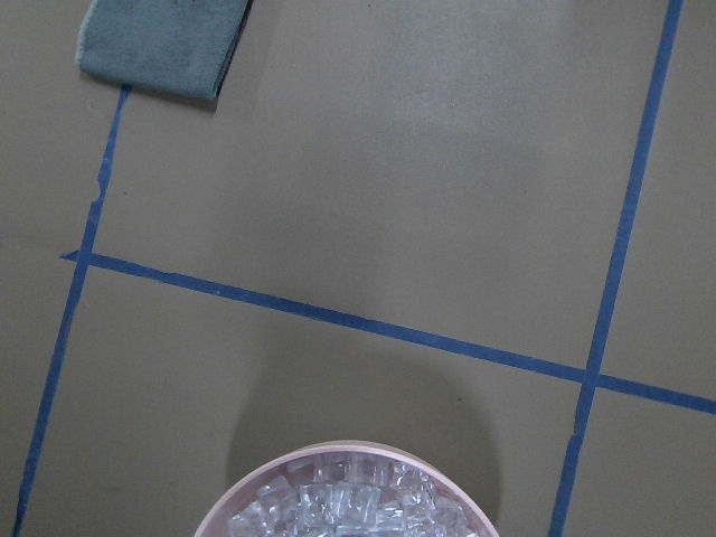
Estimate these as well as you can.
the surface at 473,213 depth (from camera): 39.6 cm
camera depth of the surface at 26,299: 41.6 cm
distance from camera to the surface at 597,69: 39.3 cm
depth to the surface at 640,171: 38.9 cm
